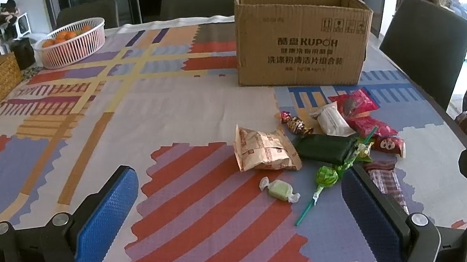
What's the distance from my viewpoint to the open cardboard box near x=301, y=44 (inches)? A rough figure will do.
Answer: Close to 15in.
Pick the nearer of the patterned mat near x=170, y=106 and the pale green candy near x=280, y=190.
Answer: Pretty sure it's the pale green candy.
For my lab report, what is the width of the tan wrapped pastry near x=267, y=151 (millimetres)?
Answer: Looks like 42mm.
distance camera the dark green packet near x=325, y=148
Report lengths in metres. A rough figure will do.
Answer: Depth: 0.28m.
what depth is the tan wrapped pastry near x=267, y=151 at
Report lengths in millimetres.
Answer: Roughly 271mm from the viewpoint.
